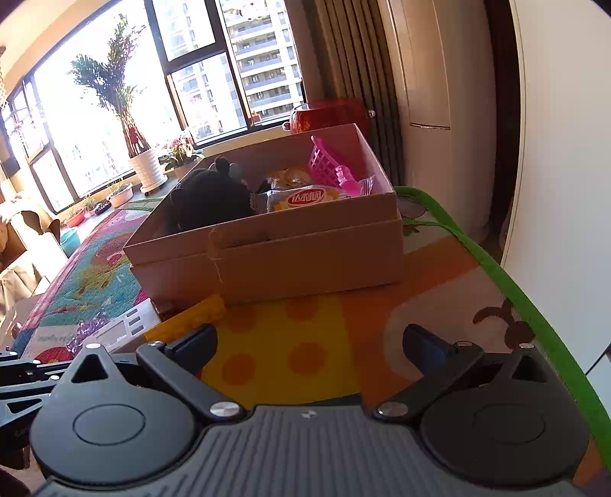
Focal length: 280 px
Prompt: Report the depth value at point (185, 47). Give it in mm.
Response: 2021 mm

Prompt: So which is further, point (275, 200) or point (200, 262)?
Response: point (275, 200)

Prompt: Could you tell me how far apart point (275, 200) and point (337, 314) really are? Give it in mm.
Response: 96 mm

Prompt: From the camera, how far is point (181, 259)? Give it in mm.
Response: 181 mm

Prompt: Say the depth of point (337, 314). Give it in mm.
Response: 183 mm

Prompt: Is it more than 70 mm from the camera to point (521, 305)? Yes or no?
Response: yes

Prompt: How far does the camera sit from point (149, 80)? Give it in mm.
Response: 2159 mm

